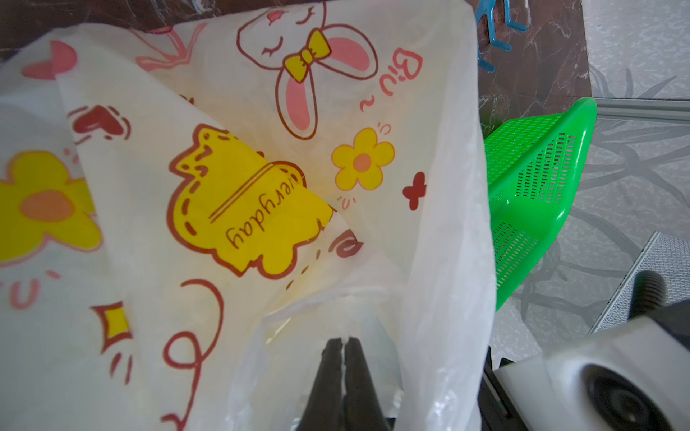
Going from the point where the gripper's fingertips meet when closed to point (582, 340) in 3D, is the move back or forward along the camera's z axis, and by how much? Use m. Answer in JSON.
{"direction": "back", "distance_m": 0.023}

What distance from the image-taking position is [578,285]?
0.572 meters

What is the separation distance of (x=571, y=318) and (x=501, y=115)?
502mm

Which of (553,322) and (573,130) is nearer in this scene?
(573,130)

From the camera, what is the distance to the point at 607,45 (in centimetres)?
48.0

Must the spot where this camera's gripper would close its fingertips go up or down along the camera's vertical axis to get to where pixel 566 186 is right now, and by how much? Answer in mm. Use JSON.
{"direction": "up", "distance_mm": 95}

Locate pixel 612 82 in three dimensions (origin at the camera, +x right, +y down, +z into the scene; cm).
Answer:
(61.3, -28.2, 54.9)

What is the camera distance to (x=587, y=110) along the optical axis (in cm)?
32.0

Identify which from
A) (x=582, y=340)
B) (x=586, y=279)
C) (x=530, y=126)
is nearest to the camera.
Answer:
(x=582, y=340)

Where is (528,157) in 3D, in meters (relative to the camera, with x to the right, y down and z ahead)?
(0.209, -0.060, 0.273)

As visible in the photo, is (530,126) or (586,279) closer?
(530,126)

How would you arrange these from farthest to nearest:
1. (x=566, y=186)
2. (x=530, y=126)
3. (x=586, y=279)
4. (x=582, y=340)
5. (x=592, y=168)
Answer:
(x=592, y=168), (x=586, y=279), (x=566, y=186), (x=530, y=126), (x=582, y=340)

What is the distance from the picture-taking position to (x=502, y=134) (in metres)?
0.356

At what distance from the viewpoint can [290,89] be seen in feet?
0.526

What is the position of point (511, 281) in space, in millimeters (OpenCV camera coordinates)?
(298, 110, 427)

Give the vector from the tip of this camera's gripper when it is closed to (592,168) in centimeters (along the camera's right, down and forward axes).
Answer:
(62.6, -15.8, 51.0)

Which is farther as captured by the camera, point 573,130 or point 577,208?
point 577,208

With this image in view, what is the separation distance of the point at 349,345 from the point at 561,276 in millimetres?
747

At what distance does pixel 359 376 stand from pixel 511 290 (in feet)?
1.502

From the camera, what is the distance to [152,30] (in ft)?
0.478

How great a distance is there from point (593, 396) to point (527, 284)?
0.713 m

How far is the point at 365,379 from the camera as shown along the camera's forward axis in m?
0.072

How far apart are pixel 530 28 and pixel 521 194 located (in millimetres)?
266

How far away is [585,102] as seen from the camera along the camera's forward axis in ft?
1.021

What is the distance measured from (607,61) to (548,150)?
1.039 feet

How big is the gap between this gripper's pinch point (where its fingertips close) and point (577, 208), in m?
0.783

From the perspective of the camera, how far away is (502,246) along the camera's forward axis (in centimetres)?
47.2
